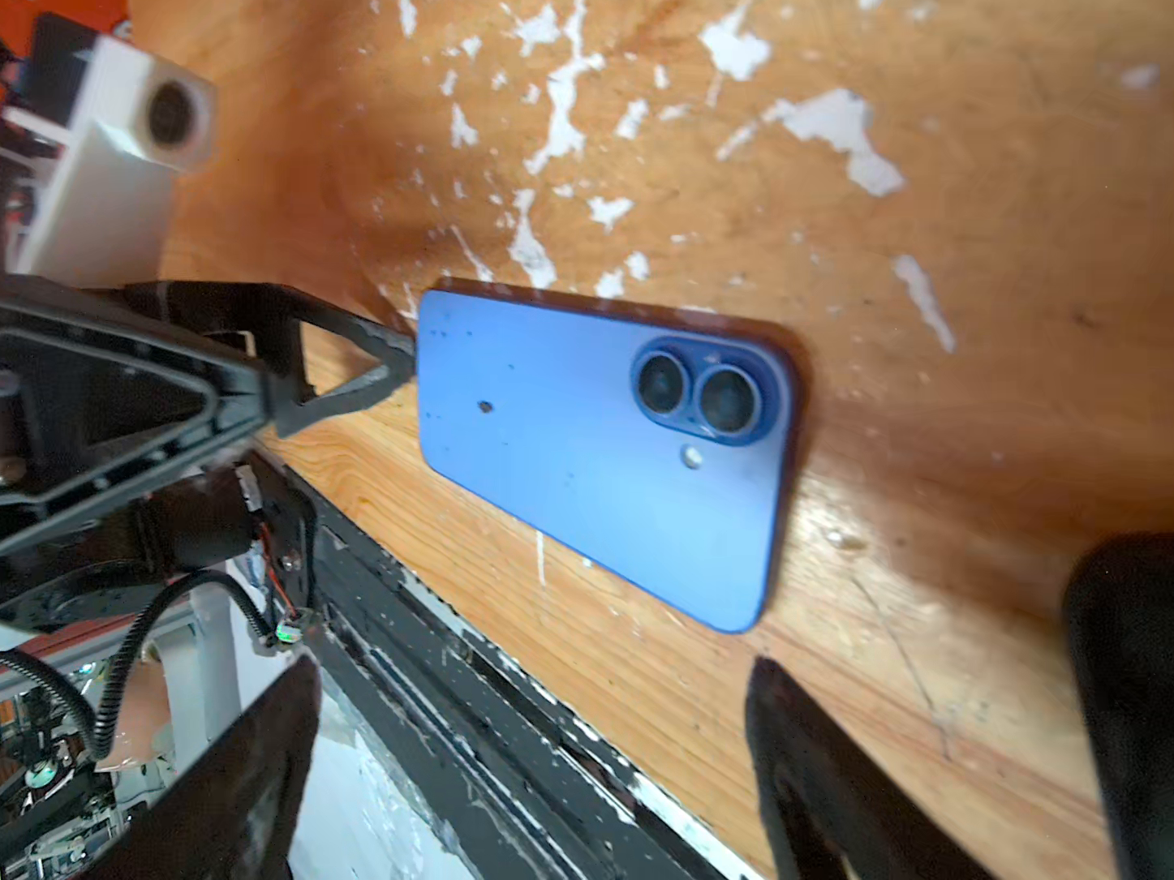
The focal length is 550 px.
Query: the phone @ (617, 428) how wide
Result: Approximately 70 millimeters.
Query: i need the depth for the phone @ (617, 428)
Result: Approximately 155 millimeters.
